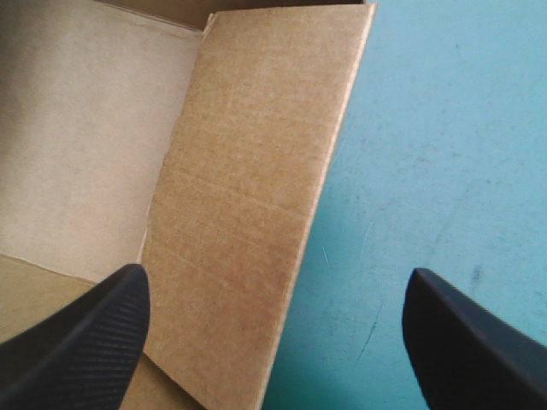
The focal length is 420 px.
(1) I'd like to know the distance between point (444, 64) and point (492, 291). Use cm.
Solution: It comes to 14.7 cm.
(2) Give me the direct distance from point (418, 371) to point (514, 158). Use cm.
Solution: roughly 20.4 cm
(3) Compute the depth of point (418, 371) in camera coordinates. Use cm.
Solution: Approximately 11.2 cm.
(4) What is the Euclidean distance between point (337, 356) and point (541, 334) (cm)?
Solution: Around 12.7 cm.
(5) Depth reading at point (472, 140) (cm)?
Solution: Maybe 26.9 cm.
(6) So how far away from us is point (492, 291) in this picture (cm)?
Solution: Around 26.6 cm.
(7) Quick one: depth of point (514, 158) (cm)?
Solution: Looks like 26.8 cm.
